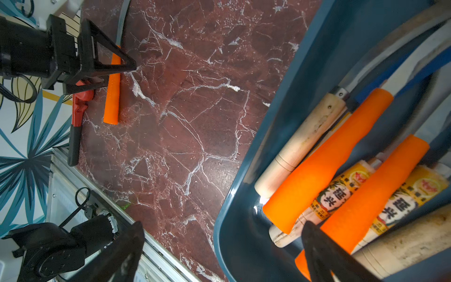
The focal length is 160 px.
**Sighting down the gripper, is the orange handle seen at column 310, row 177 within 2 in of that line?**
Nope

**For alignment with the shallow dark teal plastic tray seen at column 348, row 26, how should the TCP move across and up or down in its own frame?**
Right by 4.8 in, then up by 4.3 in

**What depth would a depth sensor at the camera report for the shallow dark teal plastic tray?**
Around 6.1 in

